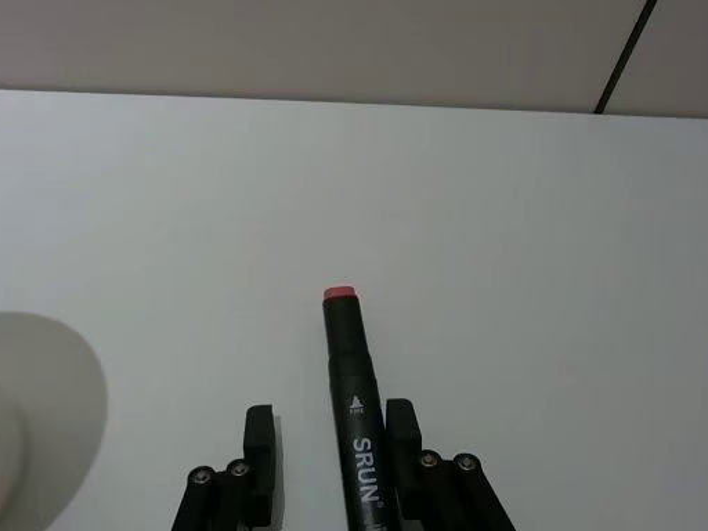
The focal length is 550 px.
### depth from camera for pixel (466, 530)
I need it in cm. A rough figure will do. Reply in plain English.
From the viewpoint of this photo, pixel (466, 530) is 13 cm away.

### Straight-line distance, pixel (422, 280) to pixel (488, 374)? I need it in cm. A rough figure will do. Reply in plain English.
Between pixel (422, 280) and pixel (488, 374), the distance is 4 cm.

### What is the direct line distance between pixel (466, 530) and pixel (542, 150)? I need it in cm. A rough figure will do. Reply in plain English.
The vector from pixel (466, 530) to pixel (542, 150) has a length of 19 cm.

### I need to know if pixel (414, 104) is closer than 20 cm to the camera. Yes or no?
no

### distance from camera to pixel (686, 15)? I need it in cm. A rough figure will do. Reply in plain English.
The distance from the camera to pixel (686, 15) is 25 cm.

